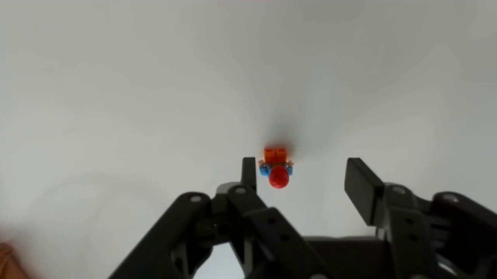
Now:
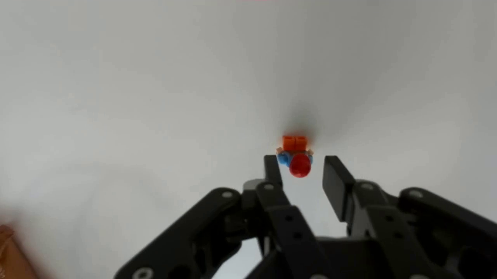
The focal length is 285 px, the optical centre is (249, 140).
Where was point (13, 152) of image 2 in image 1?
[11, 173]
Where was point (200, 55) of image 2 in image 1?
[183, 76]
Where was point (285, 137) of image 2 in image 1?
[266, 149]
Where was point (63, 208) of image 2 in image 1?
[61, 224]
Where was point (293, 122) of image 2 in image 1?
[274, 134]
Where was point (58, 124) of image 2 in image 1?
[53, 145]
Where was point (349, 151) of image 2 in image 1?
[329, 159]
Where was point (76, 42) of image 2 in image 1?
[67, 69]
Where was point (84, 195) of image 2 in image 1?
[80, 211]
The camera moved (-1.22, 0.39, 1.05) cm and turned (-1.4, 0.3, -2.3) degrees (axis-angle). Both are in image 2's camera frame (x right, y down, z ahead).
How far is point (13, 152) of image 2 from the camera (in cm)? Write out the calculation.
Match in image 1: (11, 173)
Lens distortion: small
Without the rotation = (11, 173) rotated by (1.4, -0.3, 2.3) degrees = (8, 156)
Disparity in x = 8 - 13 = -5 px, too small to triangulate
Depth by eye: about 19.9 cm
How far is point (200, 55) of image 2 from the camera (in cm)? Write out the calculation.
Match in image 1: (183, 76)
Lens distortion: small
Without the rotation = (183, 76) rotated by (1.4, -0.3, 2.3) degrees = (184, 66)
Disparity in x = 184 - 200 = -16 px
Pixels from centre = 184 - 249 = -65 px
Depth = (focal length * move right - pixels from centre * move ahead) / disparity = (285 * (-1.22) - (-65) * 1.05) / (-16) = (-347.7 - (-68.25)) / (-16) = -279.45 / (-16) = 17.5 cm
